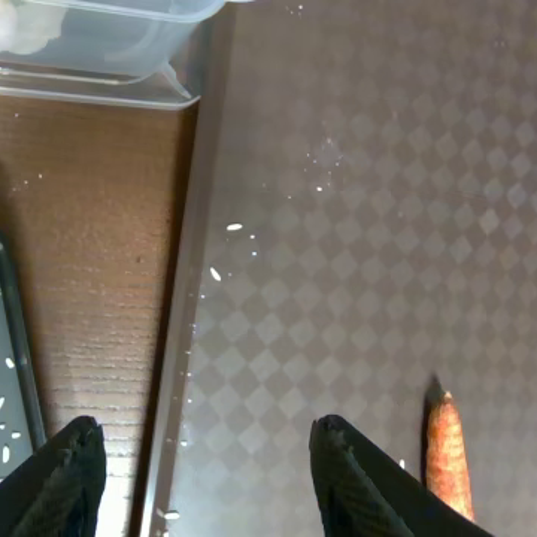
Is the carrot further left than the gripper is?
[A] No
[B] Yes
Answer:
A
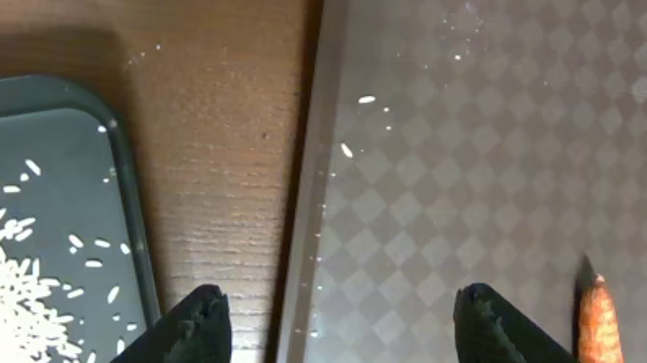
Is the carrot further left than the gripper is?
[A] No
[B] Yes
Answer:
A
